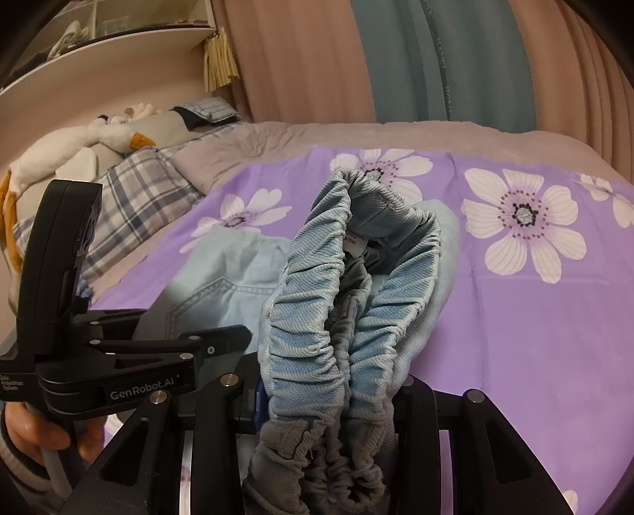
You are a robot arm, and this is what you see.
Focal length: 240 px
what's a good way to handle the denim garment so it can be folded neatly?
hold it by both sides of the elastic waistband, lay it flat on the bed and smooth it out before folding.
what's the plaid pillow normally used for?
resting your head on
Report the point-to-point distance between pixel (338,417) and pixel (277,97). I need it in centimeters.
152.5 centimetres
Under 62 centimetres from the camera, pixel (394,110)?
No
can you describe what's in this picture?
a black gripper is holding a bunched-up light blue denim garment over a bed with a purple floral sheet, with plaid pillows, a plush toy and curtains in the background.
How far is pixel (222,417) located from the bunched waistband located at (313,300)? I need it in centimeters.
4.9 centimetres
